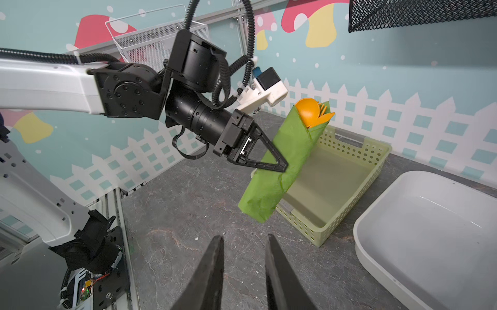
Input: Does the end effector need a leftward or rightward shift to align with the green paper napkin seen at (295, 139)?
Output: right
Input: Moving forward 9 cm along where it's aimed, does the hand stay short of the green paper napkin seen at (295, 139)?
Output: yep
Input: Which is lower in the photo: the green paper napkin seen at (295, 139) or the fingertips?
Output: the fingertips
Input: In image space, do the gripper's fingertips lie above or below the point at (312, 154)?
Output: below
